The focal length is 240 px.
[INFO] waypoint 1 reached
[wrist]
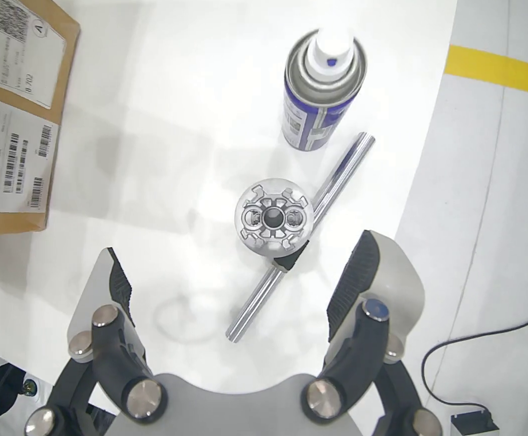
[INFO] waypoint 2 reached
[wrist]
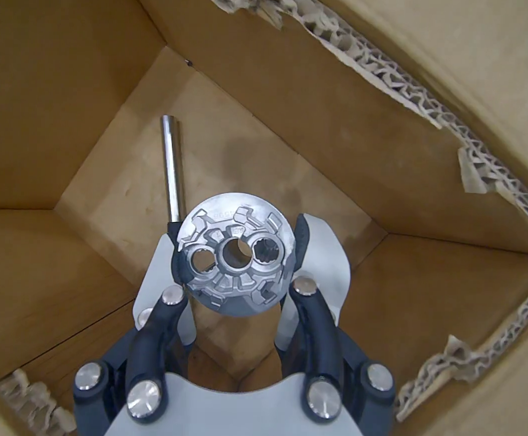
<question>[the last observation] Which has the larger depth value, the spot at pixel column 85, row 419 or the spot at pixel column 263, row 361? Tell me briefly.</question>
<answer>The spot at pixel column 263, row 361.</answer>
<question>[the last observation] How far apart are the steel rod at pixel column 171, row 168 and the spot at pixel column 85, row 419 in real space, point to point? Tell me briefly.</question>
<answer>Close to 20.8 centimetres.</answer>
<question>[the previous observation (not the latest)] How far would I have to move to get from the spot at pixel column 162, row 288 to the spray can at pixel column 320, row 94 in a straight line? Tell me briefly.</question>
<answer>approx 23.6 centimetres</answer>
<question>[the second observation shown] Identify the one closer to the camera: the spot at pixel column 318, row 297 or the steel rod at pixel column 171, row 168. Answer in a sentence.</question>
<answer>The spot at pixel column 318, row 297 is nearer.</answer>
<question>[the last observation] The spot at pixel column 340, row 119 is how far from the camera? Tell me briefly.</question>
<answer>Looks like 13.4 centimetres.</answer>
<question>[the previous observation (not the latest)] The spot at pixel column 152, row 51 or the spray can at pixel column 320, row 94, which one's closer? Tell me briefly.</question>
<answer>The spray can at pixel column 320, row 94, I think.</answer>
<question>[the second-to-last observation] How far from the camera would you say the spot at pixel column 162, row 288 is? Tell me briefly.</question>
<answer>Roughly 25.6 centimetres.</answer>
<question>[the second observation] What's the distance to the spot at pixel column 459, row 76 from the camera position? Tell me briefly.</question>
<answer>Approximately 8.4 centimetres.</answer>
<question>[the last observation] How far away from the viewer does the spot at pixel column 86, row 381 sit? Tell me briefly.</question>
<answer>6.1 centimetres.</answer>
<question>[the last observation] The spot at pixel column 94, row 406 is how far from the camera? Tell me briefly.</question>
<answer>5.9 centimetres, roughly.</answer>
